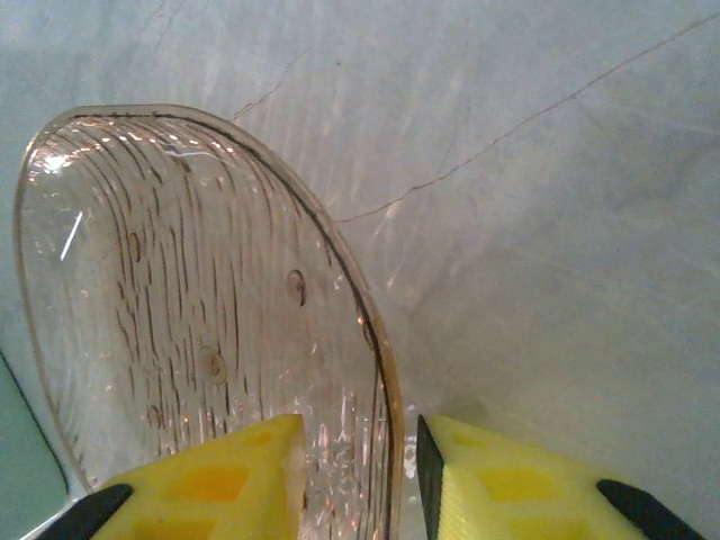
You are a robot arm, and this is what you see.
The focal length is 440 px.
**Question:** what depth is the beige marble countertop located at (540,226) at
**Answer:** 7.6 centimeters

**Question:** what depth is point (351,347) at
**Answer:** 10.4 centimeters

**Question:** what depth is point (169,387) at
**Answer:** 15.1 centimeters

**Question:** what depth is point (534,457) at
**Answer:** 7.1 centimeters

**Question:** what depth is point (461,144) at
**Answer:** 8.0 centimeters

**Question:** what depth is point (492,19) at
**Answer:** 7.2 centimeters

